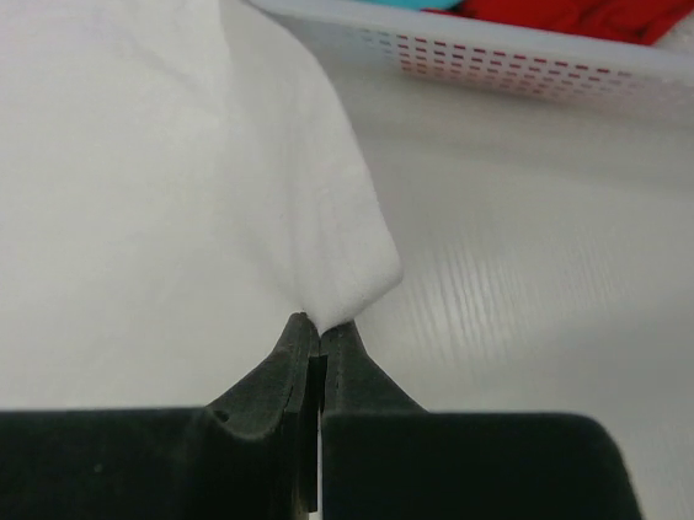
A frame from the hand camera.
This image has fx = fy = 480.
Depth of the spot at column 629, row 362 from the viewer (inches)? It's about 11.3 inches away.
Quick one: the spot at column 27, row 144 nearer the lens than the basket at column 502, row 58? no
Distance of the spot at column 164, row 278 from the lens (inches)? About 12.8 inches.
